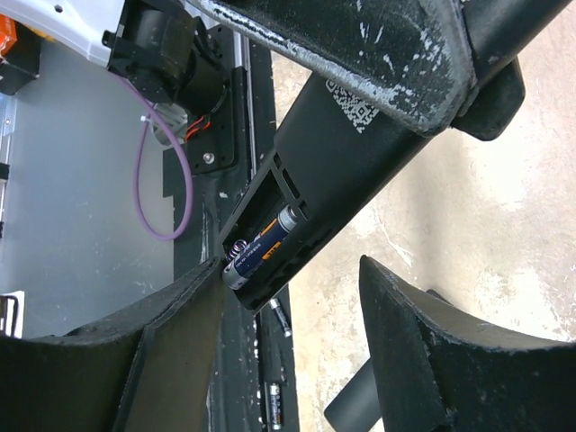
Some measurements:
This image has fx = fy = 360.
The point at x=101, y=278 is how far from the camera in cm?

48.4 cm

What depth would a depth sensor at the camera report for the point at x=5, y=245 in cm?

61.3 cm

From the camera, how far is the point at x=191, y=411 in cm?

9.8 cm

